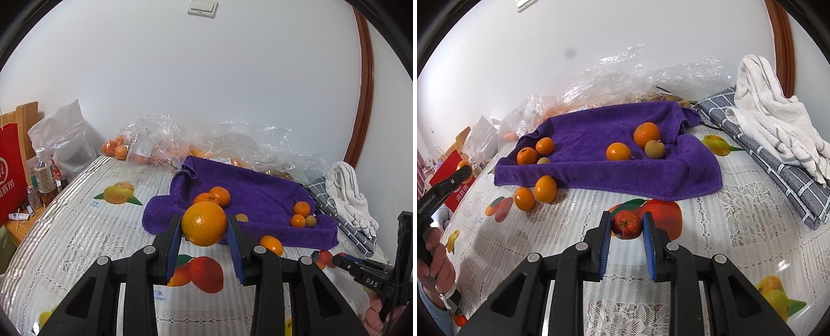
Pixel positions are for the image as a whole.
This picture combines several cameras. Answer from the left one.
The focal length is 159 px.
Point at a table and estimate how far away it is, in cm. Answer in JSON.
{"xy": [77, 227], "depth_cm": 16.0}
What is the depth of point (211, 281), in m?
0.16
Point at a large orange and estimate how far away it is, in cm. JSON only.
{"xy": [204, 224], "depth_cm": 10.6}
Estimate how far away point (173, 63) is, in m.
0.38
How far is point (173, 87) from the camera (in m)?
0.41
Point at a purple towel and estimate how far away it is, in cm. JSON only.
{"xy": [258, 196], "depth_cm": 35.4}
